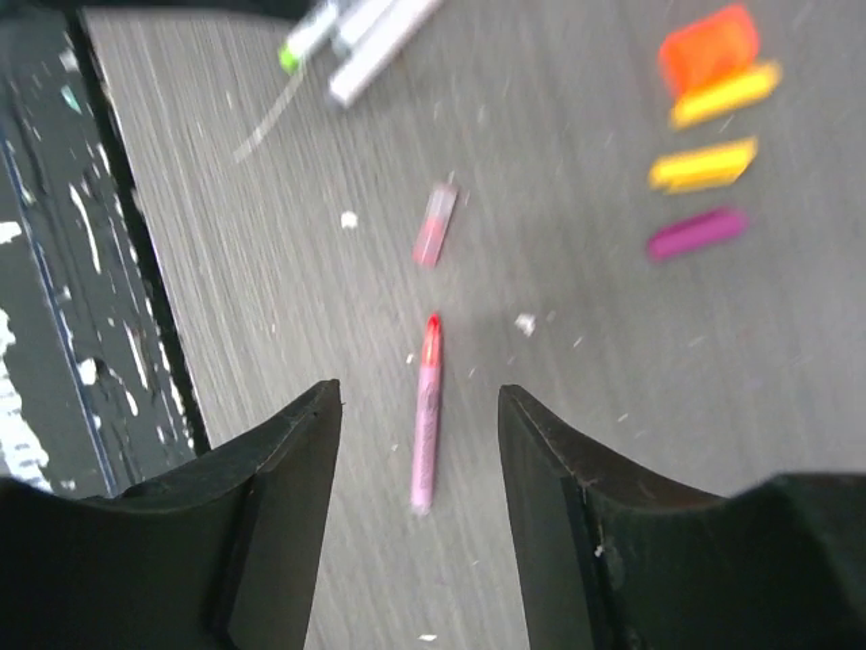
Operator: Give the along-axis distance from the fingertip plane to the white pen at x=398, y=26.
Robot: 197 mm.
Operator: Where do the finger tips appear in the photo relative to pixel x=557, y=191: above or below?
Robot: Below.
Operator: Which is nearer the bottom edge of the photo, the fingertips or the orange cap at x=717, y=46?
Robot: The fingertips.
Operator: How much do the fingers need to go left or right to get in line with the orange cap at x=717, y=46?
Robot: 130 mm to the right.
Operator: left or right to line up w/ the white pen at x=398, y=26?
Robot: Left.
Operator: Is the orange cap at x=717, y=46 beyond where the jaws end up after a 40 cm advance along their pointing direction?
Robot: No.
